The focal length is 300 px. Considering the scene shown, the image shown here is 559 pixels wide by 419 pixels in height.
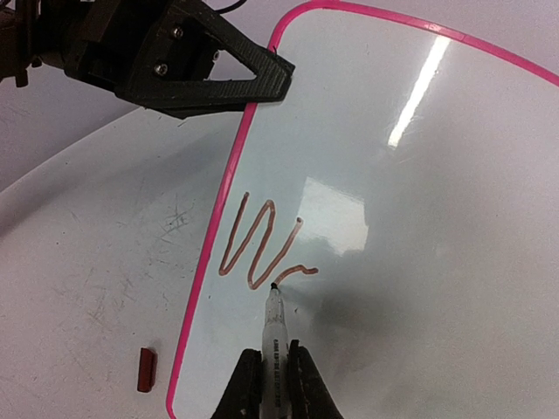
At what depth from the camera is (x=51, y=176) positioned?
0.441 m

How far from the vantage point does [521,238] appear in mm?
107

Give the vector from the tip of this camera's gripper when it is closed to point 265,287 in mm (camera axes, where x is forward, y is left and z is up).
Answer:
(56, 6, 12)

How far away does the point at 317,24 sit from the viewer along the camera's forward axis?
132mm

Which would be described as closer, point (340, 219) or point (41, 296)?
point (340, 219)

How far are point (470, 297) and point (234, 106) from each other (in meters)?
0.152

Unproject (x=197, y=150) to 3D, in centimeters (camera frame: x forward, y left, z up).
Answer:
(49.5, 12.8, 10.3)

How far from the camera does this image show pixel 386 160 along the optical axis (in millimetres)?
127

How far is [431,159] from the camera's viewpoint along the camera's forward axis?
120mm

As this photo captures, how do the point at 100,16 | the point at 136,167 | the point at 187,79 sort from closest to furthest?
the point at 100,16
the point at 187,79
the point at 136,167

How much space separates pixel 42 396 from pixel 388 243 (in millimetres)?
336

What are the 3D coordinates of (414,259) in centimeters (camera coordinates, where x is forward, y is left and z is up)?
(12.6, -6.4, -2.2)

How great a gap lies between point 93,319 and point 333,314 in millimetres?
264

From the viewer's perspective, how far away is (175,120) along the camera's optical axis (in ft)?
1.893

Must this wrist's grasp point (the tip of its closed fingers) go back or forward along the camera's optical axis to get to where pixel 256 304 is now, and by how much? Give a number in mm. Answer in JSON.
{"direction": "forward", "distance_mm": 58}

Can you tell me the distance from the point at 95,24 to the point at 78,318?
0.951 ft

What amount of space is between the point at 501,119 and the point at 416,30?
58 millimetres

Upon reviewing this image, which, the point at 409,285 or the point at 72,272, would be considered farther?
the point at 72,272

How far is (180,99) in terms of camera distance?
0.137m

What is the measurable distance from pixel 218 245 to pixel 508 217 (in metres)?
0.145

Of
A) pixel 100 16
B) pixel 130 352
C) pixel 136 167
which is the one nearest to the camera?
pixel 100 16

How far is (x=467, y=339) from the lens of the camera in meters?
0.118

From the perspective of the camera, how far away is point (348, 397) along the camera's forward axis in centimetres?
13.9

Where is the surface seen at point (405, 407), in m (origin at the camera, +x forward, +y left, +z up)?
(0.129, -0.072, -0.106)

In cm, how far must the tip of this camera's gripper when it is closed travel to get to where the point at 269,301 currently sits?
4.2

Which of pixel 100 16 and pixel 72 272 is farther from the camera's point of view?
pixel 72 272

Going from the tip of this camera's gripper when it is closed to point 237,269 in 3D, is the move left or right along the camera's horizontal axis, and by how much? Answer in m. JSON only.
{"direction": "left", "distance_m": 0.021}
